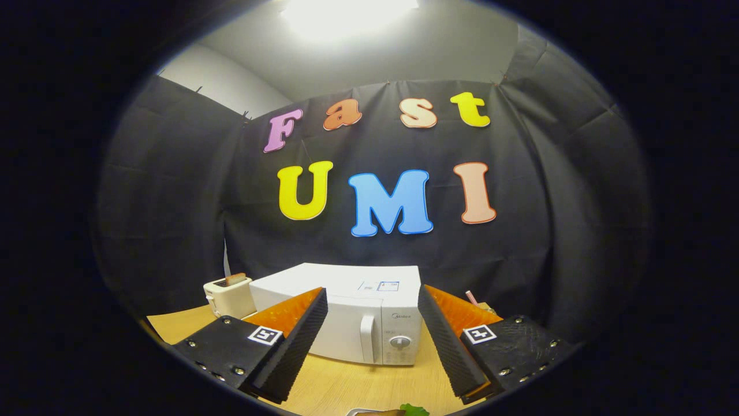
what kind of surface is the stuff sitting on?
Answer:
It's all on a light wood-look tabletop.
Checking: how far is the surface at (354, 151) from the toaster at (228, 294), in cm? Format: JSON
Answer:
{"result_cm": 85.9}
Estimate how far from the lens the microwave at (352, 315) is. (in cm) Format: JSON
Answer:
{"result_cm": 32.2}
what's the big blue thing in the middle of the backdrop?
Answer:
A letter M
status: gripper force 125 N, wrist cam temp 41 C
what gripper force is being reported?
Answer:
125 N
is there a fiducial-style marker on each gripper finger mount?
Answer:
Yes, there's a black-and-white square marker on both sides.
